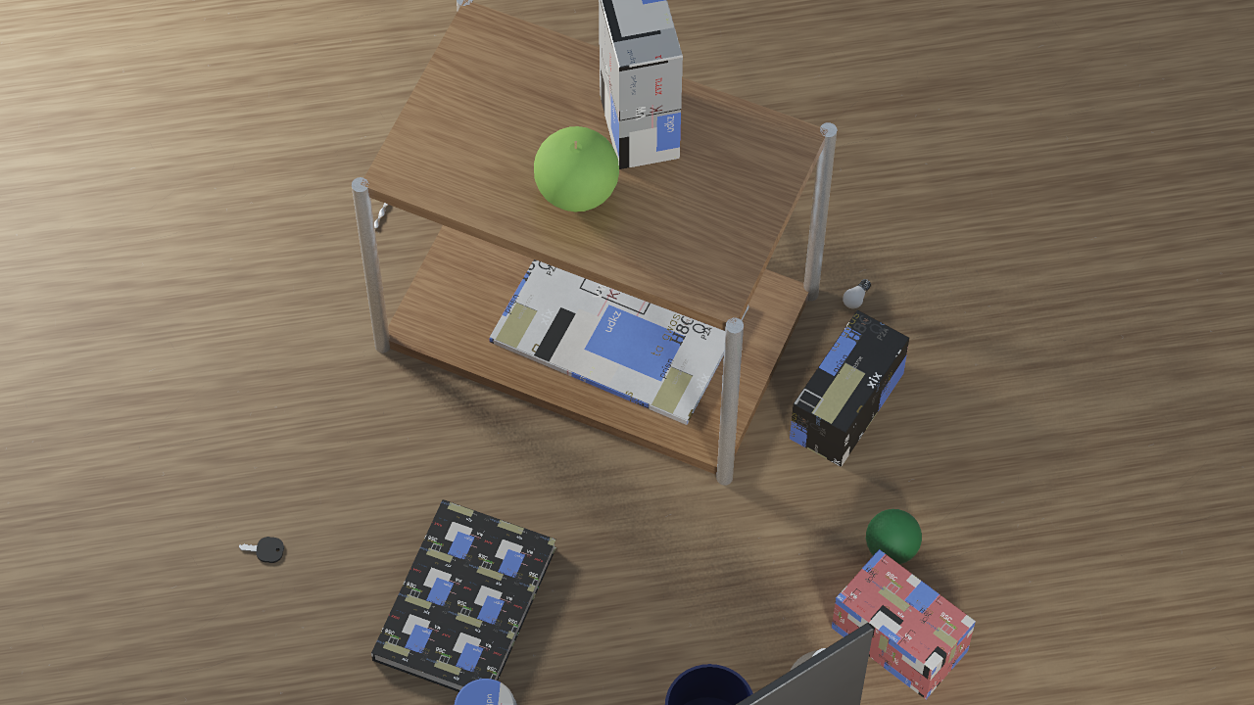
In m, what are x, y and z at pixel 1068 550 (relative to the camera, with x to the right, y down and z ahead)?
(0.450, 0.202, 3.102)

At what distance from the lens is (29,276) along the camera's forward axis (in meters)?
3.257

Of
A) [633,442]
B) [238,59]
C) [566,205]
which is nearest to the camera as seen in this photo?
[566,205]

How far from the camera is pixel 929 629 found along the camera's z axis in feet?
9.770

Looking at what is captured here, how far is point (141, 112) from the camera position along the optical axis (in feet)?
11.021

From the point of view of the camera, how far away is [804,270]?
128.43 inches

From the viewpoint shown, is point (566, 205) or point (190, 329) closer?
point (566, 205)

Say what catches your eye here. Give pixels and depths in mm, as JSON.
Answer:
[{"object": "box", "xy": [904, 623], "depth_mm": 2981}, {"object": "book", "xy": [463, 598], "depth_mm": 3053}]

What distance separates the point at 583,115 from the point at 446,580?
19.29 inches

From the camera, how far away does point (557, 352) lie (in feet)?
10.439

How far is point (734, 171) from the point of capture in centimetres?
294.4

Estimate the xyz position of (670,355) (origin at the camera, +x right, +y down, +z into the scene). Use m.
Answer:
(0.046, 0.004, 3.180)

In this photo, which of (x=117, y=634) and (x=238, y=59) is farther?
(x=238, y=59)

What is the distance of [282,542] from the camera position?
122.09 inches

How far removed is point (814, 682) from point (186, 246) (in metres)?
1.010

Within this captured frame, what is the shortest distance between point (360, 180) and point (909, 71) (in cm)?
74.1

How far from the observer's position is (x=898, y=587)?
9.840 feet

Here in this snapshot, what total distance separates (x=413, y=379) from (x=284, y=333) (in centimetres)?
14.9
